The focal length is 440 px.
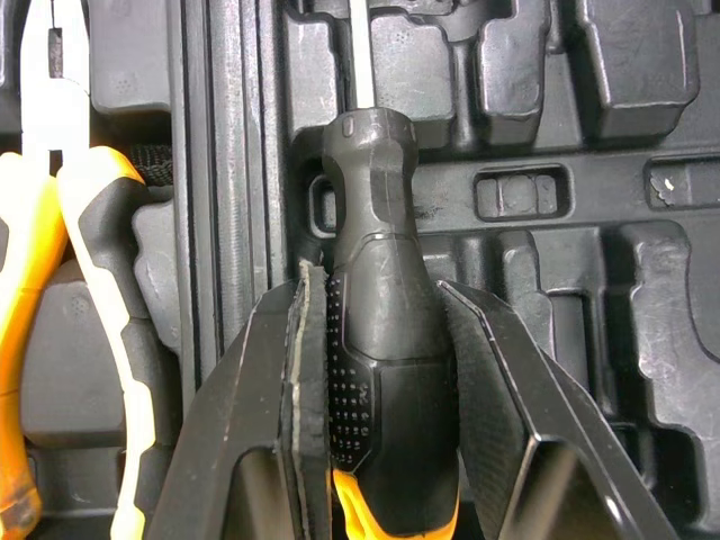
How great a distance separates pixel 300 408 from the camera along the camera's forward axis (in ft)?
0.192

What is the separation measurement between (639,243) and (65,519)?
6.34 inches

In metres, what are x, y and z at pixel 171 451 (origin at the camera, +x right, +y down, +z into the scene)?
(-0.042, 0.042, 0.098)

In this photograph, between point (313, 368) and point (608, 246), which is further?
point (608, 246)

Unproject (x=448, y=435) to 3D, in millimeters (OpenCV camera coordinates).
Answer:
(15, 30, 76)

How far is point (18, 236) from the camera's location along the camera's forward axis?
102 mm

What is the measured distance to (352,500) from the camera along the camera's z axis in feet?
0.251

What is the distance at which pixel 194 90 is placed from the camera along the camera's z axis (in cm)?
10.0

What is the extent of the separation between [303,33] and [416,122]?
34mm

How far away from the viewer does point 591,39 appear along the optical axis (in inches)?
4.11

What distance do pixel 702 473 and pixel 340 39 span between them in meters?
0.134

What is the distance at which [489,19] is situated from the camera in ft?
0.371

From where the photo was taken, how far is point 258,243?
0.099 m

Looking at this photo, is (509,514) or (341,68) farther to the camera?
(341,68)

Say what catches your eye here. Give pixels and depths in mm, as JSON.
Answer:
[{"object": "pliers", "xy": [56, 66], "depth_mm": 106}, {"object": "screwdriver", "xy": [377, 336], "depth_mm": 75}]

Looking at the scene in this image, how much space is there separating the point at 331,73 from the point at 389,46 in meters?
0.016

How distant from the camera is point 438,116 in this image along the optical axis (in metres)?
0.104
